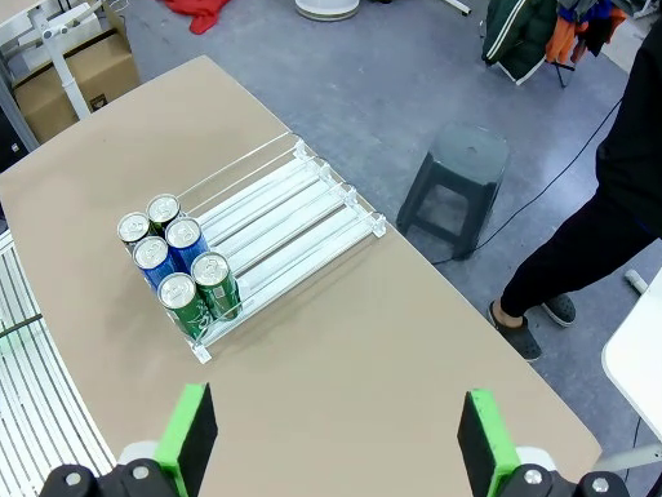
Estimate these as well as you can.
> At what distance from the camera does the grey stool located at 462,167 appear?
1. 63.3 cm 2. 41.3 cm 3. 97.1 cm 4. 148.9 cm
4.
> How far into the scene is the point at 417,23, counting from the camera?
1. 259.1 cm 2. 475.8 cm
1.
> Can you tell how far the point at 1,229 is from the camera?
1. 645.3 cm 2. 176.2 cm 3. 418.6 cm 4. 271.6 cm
2.
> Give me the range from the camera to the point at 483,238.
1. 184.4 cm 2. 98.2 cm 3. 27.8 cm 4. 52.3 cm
1.
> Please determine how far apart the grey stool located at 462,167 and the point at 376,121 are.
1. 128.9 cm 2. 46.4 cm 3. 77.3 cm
3.
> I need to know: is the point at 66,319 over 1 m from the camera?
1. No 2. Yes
1.
